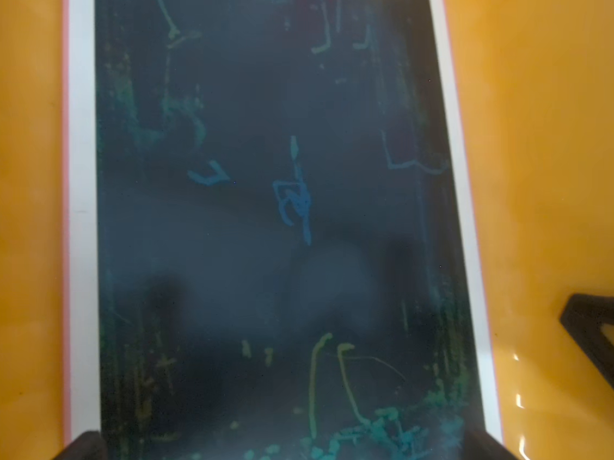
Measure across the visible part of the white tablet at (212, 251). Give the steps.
Physical size ≈ 18.0 cm
Edges: (67, 252), (477, 250)
Size in pixels = √((477 - 67)² + (252 - 250)²) = 410 px
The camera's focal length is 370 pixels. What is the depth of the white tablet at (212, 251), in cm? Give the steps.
Depth = focal length × physical size / size in pixels = 370 × 18.0 / 410 = 16.2 cm
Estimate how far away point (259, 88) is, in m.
0.16
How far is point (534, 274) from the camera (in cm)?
16.7
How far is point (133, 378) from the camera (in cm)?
12.9
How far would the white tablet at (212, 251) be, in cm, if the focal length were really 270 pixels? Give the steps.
Depth = focal length × physical size / size in pixels = 270 × 18.0 / 410 = 11.9 cm
